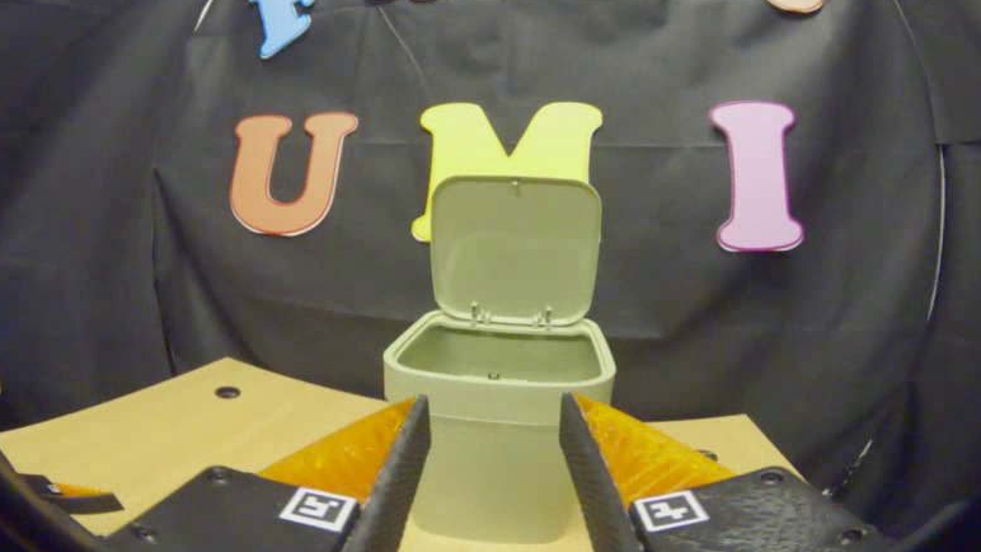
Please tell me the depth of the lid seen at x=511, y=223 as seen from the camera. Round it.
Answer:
19 in
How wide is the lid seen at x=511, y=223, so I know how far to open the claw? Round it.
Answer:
8 in
